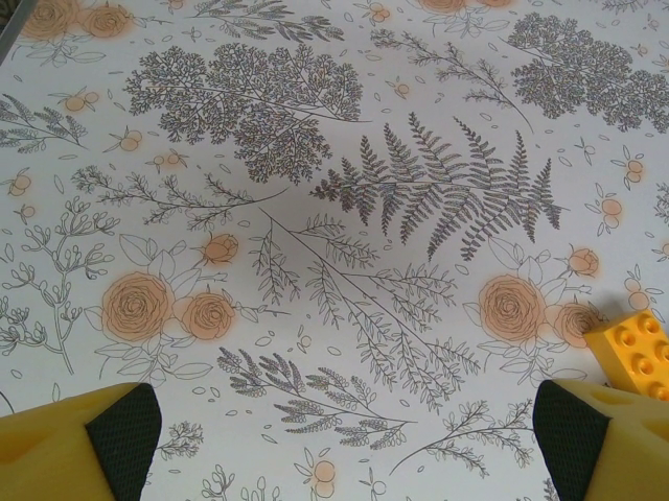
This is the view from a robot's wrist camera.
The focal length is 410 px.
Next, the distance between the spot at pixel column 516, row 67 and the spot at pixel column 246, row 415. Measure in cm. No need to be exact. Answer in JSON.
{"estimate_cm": 29}
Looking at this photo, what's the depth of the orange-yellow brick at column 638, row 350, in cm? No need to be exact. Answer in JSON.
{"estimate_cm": 22}
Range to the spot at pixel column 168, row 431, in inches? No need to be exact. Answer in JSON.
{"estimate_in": 8}
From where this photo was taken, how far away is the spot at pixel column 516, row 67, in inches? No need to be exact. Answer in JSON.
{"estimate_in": 11}
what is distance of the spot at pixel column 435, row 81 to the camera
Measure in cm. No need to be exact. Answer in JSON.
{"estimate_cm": 28}
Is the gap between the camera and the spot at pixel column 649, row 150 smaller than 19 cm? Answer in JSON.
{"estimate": false}
